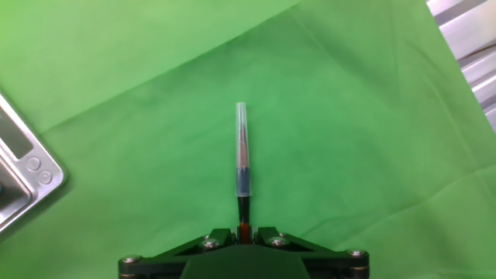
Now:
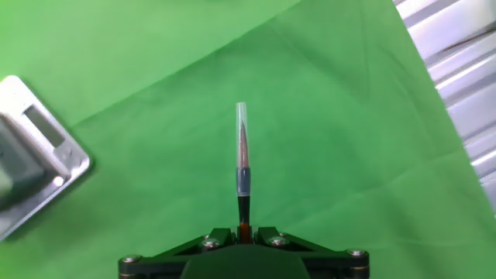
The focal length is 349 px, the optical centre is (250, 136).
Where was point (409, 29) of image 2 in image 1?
[440, 26]
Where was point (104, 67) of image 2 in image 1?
[89, 59]
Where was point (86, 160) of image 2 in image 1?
[59, 172]
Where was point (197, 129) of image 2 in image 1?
[200, 136]
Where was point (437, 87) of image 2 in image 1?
[473, 89]
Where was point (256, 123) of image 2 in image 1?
[272, 129]
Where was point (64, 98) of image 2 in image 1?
[36, 96]
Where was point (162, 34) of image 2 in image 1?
[162, 23]
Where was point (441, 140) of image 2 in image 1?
[481, 150]
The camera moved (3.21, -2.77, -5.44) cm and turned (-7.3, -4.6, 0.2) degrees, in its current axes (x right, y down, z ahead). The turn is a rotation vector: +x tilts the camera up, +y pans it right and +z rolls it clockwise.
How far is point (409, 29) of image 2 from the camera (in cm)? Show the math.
Match in image 1: (440, 26)
Lens distortion: small
With the camera's turn undone = (440, 26) rotated by (7.3, 4.6, -0.2) degrees = (489, -33)
Disparity in x = 489 − 409 = 80 px
Pixels from centre = 489 − 250 = 239 px
Depth = (focal length × move right − pixels from centre × move ahead) ÷ disparity = (349 × 3.21 − 239 × (-5.44)) ÷ 80 = (1120.29 − (-1300.16)) ÷ 80 = 2420.45 ÷ 80 = 30.3 cm
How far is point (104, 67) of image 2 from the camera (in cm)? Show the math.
Match in image 1: (89, 59)
Lens distortion: small
With the camera's turn undone = (89, 59) rotated by (7.3, 4.6, -0.2) degrees = (116, 15)
Disparity in y = 15 − 67 = -52 px
Pixels from centre = 15 − 136 = -121 px
Depth = (focal length × move down − pixels from centre × move ahead) ÷ disparity = (349 × (-2.77) − (-121) × (-5.44)) ÷ (-52) = (-966.73 − 658.24) ÷ (-52) = -1624.97 ÷ (-52) = 31.2 cm
